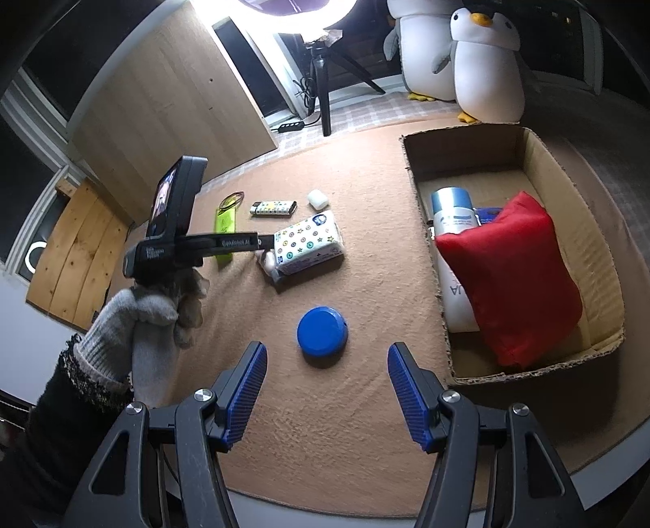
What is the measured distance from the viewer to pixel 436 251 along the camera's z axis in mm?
210

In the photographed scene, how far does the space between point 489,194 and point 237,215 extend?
378 mm

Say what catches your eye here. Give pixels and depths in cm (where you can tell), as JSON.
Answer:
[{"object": "cardboard box", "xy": [529, 135]}, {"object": "red pouch", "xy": [512, 281], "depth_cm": 13.5}, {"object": "spray can", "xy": [451, 228]}, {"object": "pack", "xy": [309, 248], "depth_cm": 26.5}, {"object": "blue round lid", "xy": [321, 332], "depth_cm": 23.5}]

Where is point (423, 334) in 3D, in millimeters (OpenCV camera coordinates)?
(87, 46, 210)

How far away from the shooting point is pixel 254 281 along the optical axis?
1.033 feet

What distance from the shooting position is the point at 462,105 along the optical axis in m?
0.281

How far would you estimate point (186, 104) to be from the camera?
0.362 meters

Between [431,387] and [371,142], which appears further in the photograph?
[371,142]

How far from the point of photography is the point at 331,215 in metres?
0.278

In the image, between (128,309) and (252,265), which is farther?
(252,265)

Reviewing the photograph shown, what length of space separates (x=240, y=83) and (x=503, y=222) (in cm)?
48.1

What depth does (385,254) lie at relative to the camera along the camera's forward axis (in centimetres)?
25.9

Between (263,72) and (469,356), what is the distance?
64.4cm

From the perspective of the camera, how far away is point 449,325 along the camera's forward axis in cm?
18.5

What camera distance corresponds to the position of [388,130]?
35.3cm

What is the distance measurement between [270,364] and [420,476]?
0.616 feet

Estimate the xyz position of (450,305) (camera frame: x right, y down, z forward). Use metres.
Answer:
(0.100, 0.019, 0.186)

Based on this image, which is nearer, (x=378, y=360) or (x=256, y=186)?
(x=378, y=360)
